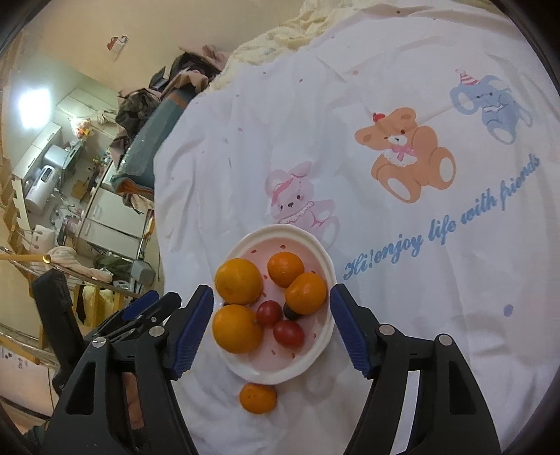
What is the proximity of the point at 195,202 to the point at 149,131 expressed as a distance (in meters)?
0.33

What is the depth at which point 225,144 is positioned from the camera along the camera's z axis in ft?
1.52

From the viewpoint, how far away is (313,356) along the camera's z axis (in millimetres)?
178

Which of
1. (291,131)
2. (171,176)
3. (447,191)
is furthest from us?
(171,176)

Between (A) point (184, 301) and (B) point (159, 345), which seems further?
(A) point (184, 301)

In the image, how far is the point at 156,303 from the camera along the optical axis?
0.18 m

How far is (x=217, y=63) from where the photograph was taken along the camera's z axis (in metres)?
0.93

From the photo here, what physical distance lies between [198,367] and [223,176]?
0.35 metres

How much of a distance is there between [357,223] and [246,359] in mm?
214

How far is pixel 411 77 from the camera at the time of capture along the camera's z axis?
208 mm

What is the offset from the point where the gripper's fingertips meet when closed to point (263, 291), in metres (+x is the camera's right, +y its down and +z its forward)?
(-0.013, 0.042, 0.155)

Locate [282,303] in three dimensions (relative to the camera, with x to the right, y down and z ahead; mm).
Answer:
(13, 87, 256)

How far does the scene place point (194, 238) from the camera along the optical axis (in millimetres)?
404

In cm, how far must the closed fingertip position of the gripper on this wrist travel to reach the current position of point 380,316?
10.8

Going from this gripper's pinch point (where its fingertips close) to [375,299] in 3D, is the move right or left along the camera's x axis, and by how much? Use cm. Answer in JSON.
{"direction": "right", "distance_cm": 9.3}

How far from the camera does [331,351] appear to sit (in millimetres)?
190

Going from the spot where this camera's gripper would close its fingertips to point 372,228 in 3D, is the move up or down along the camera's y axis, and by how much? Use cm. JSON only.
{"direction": "up", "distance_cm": 4.1}

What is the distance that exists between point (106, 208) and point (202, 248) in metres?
2.48

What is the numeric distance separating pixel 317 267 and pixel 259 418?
0.21 meters

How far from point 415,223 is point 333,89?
0.910 feet

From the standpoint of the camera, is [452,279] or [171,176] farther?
[171,176]

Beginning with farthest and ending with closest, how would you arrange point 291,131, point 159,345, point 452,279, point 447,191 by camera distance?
point 291,131 > point 447,191 > point 452,279 > point 159,345

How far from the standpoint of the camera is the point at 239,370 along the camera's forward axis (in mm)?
225

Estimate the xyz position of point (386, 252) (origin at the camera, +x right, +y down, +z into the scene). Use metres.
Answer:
(0.104, 0.018, 0.176)

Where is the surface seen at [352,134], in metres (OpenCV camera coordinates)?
(0.108, -0.132, 0.255)

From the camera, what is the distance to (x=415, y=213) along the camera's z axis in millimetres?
179

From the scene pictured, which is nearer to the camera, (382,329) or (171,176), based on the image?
(382,329)
